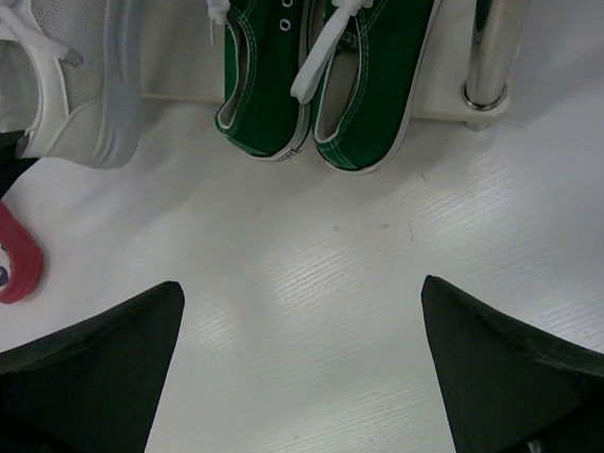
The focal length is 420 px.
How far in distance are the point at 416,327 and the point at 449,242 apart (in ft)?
0.265

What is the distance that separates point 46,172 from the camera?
515 millimetres

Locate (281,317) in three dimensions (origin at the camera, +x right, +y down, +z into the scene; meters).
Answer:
(-0.020, 0.088, 0.406)

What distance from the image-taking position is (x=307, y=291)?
0.399 meters

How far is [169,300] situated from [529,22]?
14.93 inches

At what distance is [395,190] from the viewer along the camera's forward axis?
14.95 inches

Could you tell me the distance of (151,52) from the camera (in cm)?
39.5

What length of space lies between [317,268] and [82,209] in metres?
0.294

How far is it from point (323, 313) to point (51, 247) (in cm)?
34.5

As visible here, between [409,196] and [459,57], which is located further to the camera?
[409,196]

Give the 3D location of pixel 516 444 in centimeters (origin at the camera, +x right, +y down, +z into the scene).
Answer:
(4.1, 4.2, 7.8)

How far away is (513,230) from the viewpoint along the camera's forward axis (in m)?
0.345

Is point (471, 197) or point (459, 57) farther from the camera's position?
point (471, 197)

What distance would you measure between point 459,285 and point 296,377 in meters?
0.175

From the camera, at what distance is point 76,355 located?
0.085 meters

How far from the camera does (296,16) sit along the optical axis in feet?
0.982

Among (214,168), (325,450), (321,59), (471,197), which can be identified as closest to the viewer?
(321,59)

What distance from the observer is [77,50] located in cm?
27.7

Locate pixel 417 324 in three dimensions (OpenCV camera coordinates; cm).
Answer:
(10.2, 8.7, 36.5)

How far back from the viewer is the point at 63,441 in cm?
8.0

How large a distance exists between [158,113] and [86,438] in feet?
1.417

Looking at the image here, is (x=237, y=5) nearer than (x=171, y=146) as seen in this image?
Yes

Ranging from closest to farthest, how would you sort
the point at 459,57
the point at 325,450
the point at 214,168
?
1. the point at 459,57
2. the point at 325,450
3. the point at 214,168
